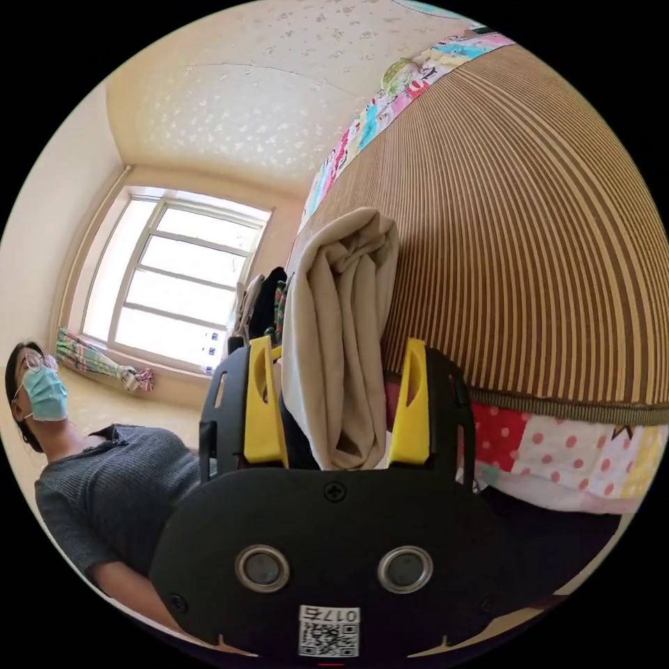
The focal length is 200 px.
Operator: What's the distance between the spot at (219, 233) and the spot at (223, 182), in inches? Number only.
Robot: 24.6
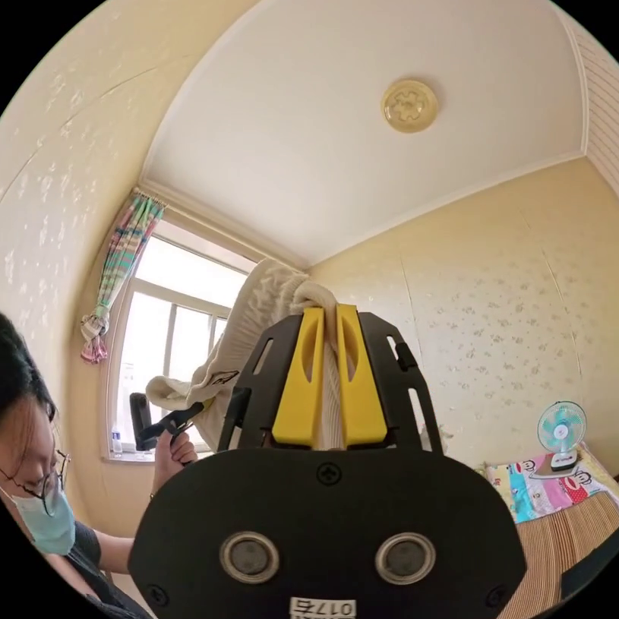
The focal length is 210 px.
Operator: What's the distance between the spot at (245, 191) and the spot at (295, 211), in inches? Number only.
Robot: 23.6
